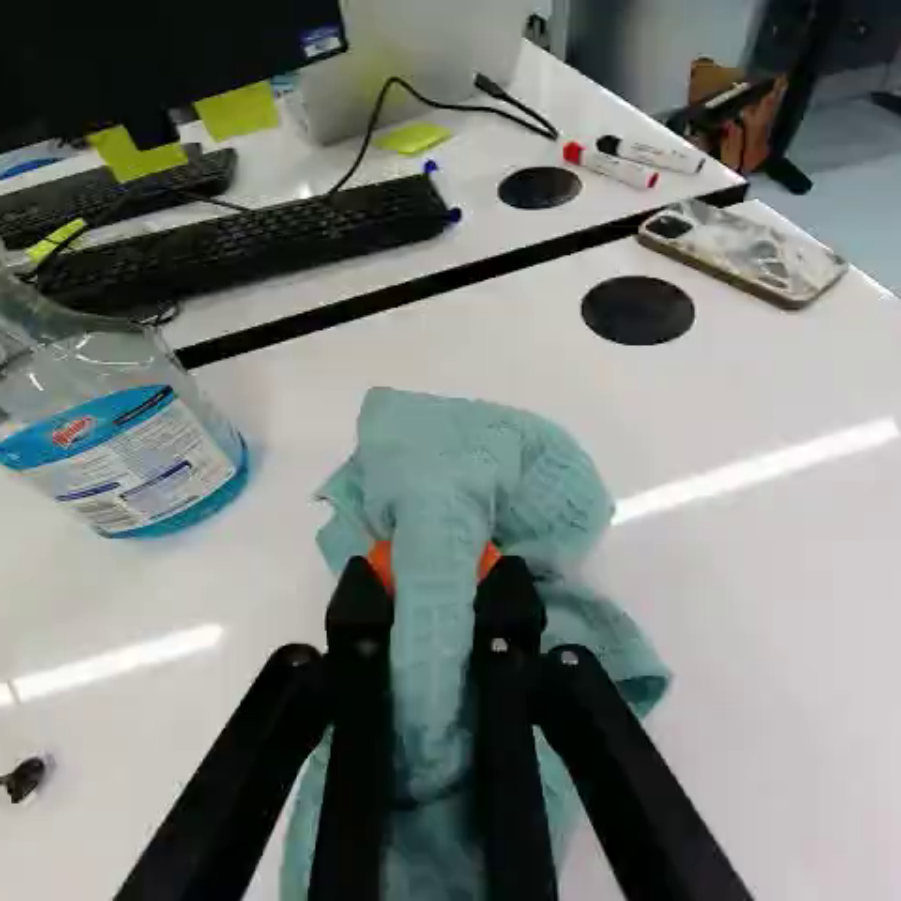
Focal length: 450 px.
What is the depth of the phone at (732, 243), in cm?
39.0
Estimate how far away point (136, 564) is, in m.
0.30
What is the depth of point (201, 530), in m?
0.31
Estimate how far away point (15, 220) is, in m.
0.57
